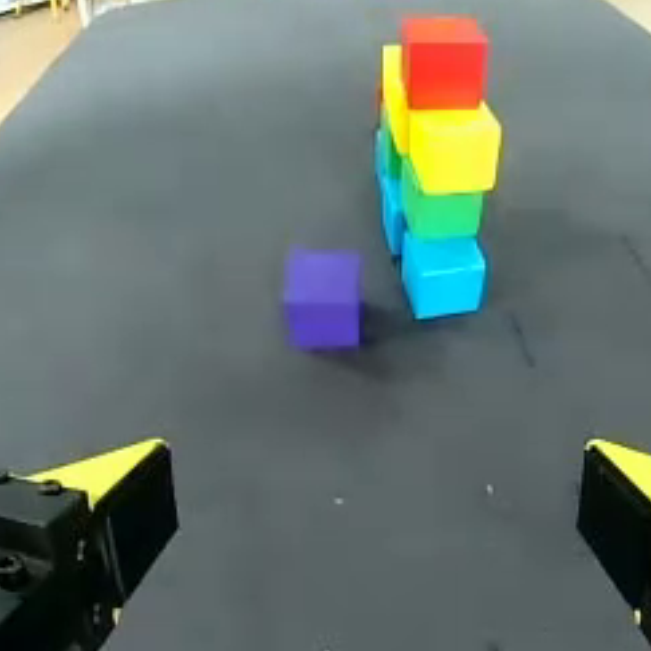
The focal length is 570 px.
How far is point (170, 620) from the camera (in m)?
0.150
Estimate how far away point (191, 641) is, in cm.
14.5
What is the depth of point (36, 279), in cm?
27.1
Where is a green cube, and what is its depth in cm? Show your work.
Pixel: (429, 215)
Edge pixels: (403, 198), (483, 198)
Apparent span = 483 - 403 = 80 px
Real span ~ 3.4 cm
Depth = focal length * real span / apparent span = 570 * 3.4 / 80 = 24.2 cm
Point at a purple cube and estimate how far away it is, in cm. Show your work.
Pixel: (322, 282)
Edge pixels: (322, 253), (322, 346)
Apparent span = 346 - 253 = 93 px
Real span ~ 4.0 cm
Depth = focal length * real span / apparent span = 570 * 4.0 / 93 = 24.5 cm
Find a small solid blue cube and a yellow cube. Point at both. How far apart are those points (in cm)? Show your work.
Small solid blue cube: at (443, 269), depth ~ 24.1 cm
Yellow cube: at (454, 143), depth ~ 21.6 cm
Offset in the image plane ~ 4.9 cm
Depth offset = 24.1 - 21.6 = 2.5 cm
Distance = sqrt(offset in the image plane**2 + depth offset**2) = sqrt(4.9**2 + 2.5**2) = 5.5 cm
